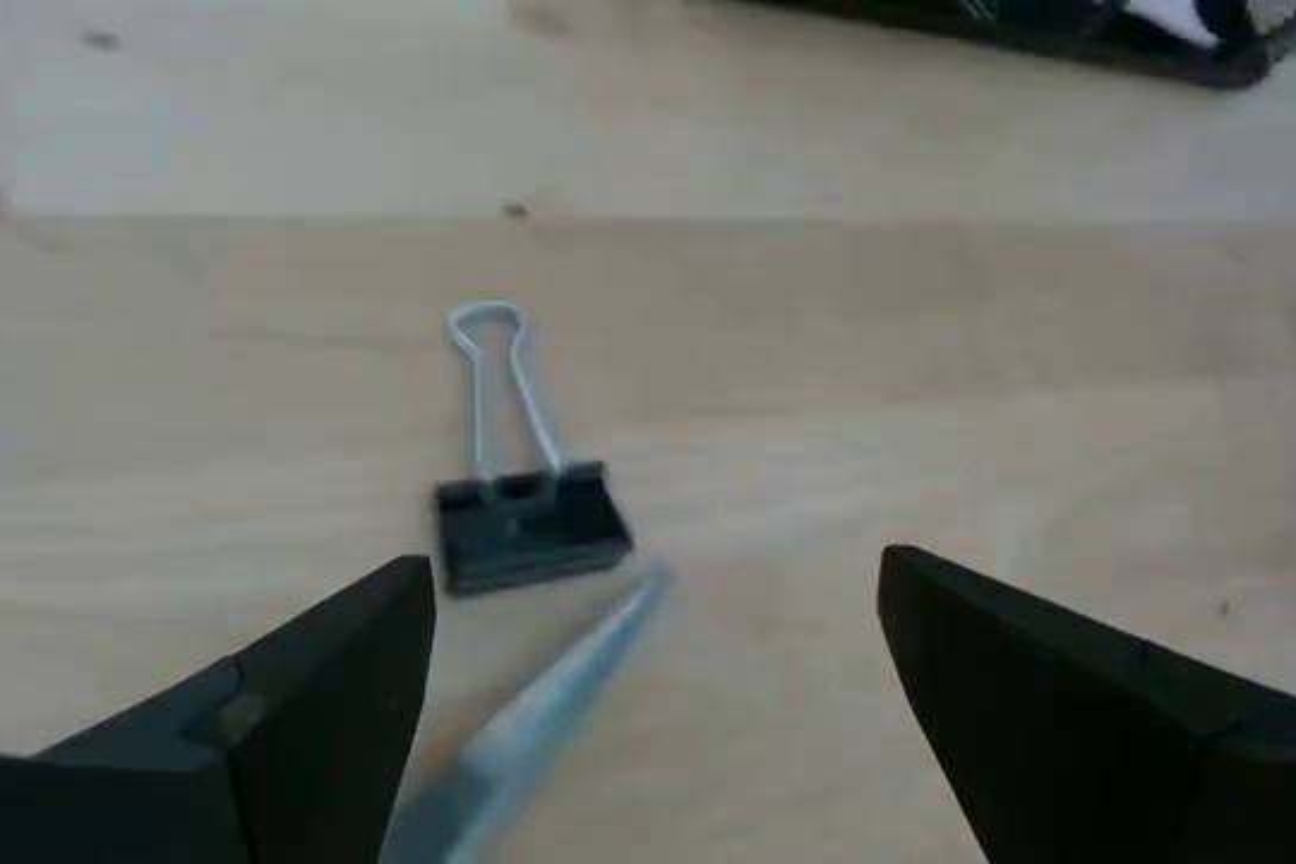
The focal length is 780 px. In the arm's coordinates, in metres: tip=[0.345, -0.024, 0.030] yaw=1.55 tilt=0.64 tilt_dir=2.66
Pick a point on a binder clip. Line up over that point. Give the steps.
Binder clip: at (522, 500)
Where the gripper would land: (561, 585)
Gap right in the picture ≈ -0.009 m
Gap up in the picture ≈ 0.016 m
Picture right, in the arm's axes = (cos(yaw), sin(yaw)) = (cos(1.55), sin(1.55)) = (0.021, 1.000)
Picture up, in the arm's axes = (-sin(yaw), cos(yaw)) = (-1.000, 0.021)
Move = gap right * picture right + gap up * picture up = -0.009 * (0.021, 1.000) + 0.016 * (-1.000, 0.021) = (-0.016, -0.009) m
Target = tip + move = (0.345, -0.024) + (-0.016, -0.009) = (0.329, -0.033) m
Distance to move = sqrt((-0.016)^2 + (-0.009)^2) = 0.018 m
Lined up to begin with (within 0.02 m)? 0.018 < 0.02, so yes
